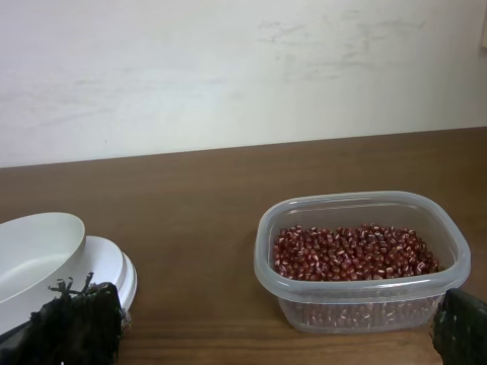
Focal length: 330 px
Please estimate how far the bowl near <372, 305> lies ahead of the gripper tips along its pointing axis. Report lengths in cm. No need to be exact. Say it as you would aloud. Eleven centimetres
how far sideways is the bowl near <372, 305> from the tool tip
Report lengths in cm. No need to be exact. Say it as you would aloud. Right by six centimetres
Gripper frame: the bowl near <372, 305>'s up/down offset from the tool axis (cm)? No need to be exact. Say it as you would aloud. Down by eleven centimetres
